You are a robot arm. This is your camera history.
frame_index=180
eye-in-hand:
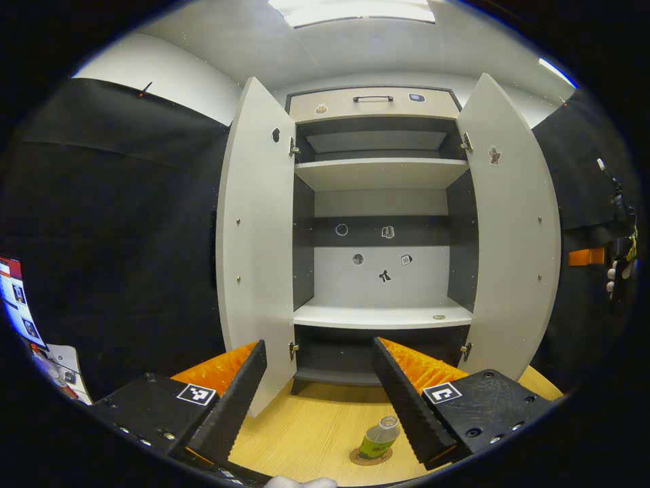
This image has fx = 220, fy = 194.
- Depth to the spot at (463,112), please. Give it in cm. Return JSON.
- {"answer_cm": 35.5}
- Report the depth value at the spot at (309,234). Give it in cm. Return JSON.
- {"answer_cm": 71.1}
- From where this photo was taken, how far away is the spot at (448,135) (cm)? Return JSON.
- {"answer_cm": 50.3}
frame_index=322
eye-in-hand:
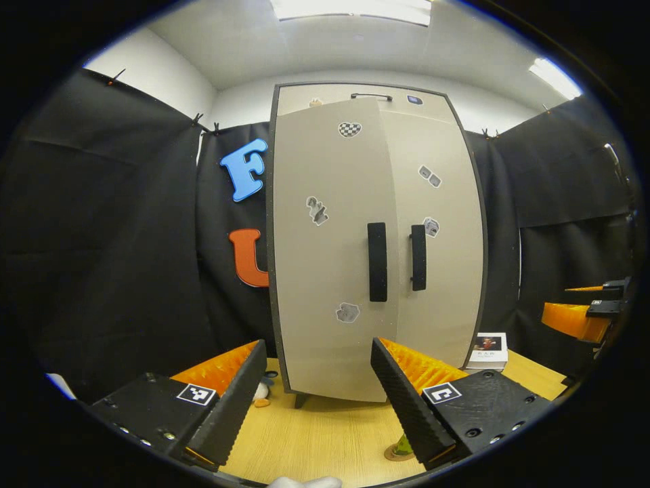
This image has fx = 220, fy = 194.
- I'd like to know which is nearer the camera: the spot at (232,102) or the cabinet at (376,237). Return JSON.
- {"answer": "cabinet at (376,237)"}
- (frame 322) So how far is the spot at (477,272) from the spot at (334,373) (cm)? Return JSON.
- {"answer_cm": 40.9}
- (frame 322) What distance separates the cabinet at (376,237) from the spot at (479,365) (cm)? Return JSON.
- {"answer_cm": 61.5}
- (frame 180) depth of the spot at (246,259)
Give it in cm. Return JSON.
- {"answer_cm": 32.3}
